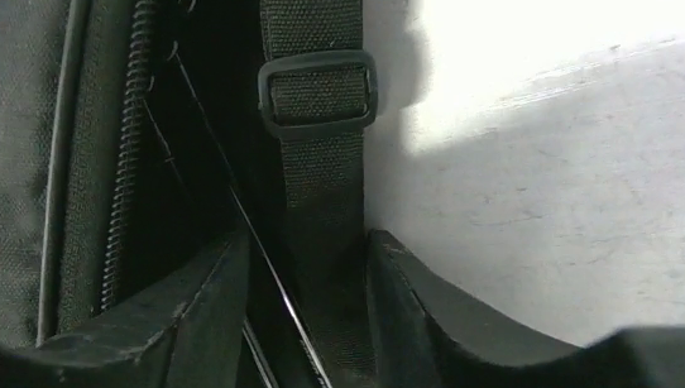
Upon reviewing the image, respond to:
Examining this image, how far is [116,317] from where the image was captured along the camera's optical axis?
0.275 ft

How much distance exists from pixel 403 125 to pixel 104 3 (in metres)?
0.067

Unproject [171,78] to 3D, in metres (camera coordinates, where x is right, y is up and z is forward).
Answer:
(-0.045, 0.030, 0.140)

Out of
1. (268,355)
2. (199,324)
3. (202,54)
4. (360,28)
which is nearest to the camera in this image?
(199,324)

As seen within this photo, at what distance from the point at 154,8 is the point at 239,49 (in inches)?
1.21

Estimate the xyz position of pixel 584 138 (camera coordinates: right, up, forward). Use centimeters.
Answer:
(4.4, 1.0, 10.2)

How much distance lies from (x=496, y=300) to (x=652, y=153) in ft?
0.170

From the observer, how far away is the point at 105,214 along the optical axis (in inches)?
4.21

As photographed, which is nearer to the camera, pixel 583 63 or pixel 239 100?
pixel 583 63

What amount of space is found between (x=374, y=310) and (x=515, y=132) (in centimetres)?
5.1

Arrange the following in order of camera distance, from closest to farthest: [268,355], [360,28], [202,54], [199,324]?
[199,324] < [360,28] < [202,54] < [268,355]

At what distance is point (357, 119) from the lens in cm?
11.7

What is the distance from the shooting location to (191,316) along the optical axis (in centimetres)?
8.5

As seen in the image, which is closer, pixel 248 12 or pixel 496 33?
pixel 496 33

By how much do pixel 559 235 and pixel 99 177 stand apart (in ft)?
0.305

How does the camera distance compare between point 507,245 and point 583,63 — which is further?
point 507,245

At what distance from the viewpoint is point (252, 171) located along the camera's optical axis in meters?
0.143

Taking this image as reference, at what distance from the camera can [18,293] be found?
0.407ft

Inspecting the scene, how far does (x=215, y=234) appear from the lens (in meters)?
0.155

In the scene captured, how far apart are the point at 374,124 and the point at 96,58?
63mm

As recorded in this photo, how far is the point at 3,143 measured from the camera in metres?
0.122

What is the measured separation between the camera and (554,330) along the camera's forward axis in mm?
126

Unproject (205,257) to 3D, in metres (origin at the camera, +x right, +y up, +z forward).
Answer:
(-0.030, -0.013, 0.117)
